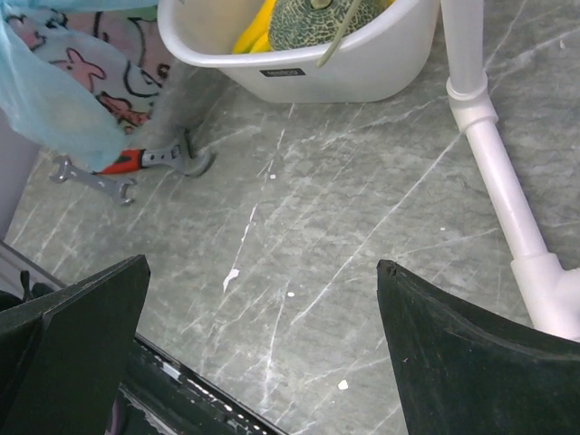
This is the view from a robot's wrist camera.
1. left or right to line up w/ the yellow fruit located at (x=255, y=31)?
Left
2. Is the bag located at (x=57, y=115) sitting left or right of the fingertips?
Left
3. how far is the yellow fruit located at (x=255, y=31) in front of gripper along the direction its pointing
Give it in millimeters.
Roughly 405 millimetres
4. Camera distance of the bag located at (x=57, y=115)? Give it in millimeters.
Roughly 379 millimetres
